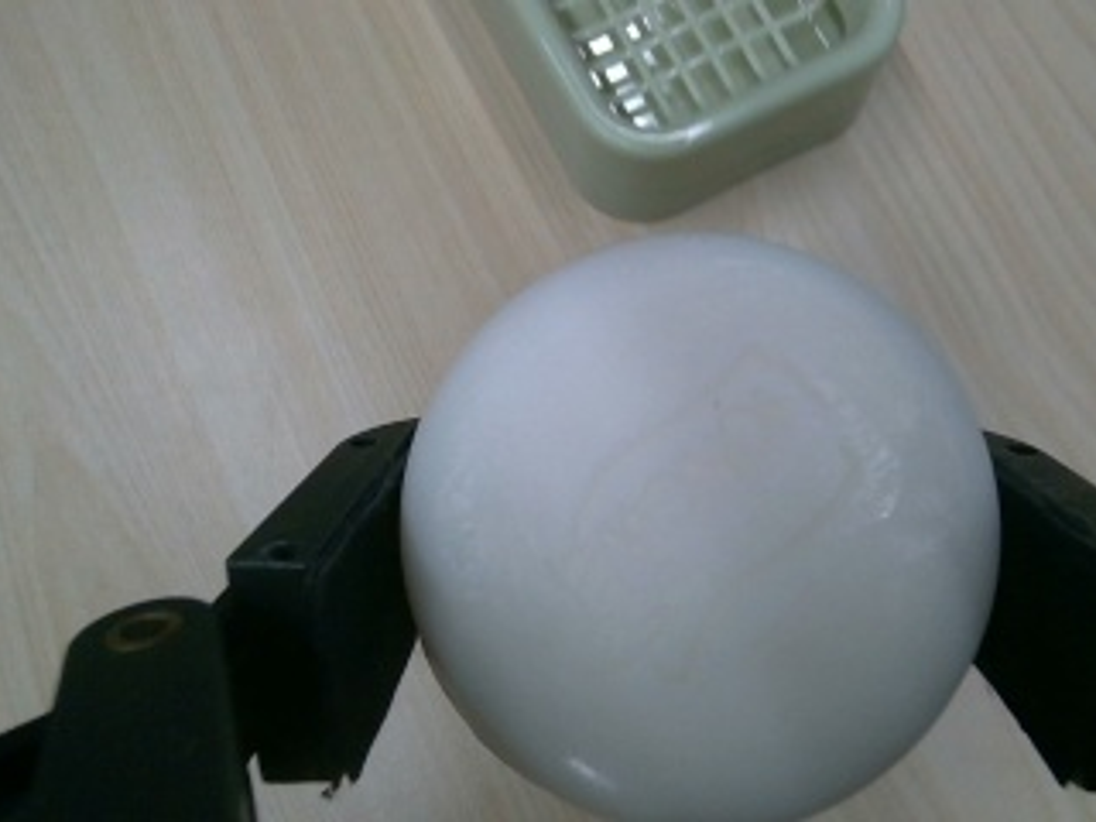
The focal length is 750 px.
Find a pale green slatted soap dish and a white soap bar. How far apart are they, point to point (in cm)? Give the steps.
Pale green slatted soap dish: pixel (683, 90), depth ~ 18.2 cm
White soap bar: pixel (703, 512), depth ~ 6.8 cm
Difference in the image plane ~ 8.8 cm
Depth difference = 18.2 - 6.8 = 11.4 cm
Straight-line distance = sqrt(difference in the image plane**2 + depth difference**2) = sqrt(8.8**2 + 11.4**2) = 14.4 cm
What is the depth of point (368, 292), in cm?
19.2
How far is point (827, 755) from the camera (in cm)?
6.7
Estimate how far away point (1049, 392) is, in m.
0.194
